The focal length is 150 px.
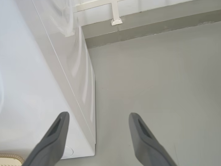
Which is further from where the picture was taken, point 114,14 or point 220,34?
point 114,14

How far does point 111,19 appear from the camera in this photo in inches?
37.06

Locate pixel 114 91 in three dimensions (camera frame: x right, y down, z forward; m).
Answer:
(0.015, 0.035, 0.621)

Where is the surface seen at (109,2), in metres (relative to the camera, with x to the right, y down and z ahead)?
(-0.009, -0.431, 0.834)

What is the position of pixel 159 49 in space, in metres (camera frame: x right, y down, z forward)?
(0.238, -0.164, 0.773)

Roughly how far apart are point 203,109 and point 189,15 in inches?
22.40

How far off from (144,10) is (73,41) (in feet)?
2.369

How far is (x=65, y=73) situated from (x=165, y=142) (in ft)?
1.102

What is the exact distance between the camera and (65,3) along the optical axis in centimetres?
38.2

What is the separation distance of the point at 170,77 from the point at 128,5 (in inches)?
21.56

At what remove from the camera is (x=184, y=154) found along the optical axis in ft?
1.309

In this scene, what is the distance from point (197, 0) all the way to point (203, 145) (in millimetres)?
889

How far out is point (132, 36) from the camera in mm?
882

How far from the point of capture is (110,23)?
93.5cm

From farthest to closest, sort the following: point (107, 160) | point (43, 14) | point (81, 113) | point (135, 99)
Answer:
point (135, 99) > point (107, 160) > point (81, 113) > point (43, 14)

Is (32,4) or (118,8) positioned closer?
(32,4)

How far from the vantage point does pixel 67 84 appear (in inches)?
11.45

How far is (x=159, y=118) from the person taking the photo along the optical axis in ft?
1.611

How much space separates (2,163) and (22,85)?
30.6 cm

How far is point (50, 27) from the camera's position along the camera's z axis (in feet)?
0.830

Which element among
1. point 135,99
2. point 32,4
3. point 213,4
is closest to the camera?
point 32,4

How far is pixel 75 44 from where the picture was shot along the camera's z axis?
422 millimetres

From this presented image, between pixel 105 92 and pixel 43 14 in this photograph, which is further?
pixel 105 92
